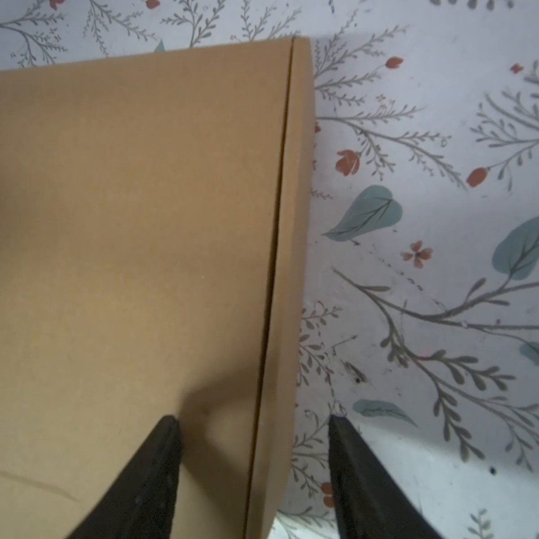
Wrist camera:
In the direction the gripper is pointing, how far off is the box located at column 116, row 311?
0.9 inches forward.
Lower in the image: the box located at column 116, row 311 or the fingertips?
In the image, the fingertips appear lower than the box located at column 116, row 311.
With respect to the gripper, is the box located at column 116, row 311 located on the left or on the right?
For the box located at column 116, row 311, it's left.
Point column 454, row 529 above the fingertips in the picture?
No.
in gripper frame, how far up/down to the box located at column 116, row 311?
Go 1.1 inches up.
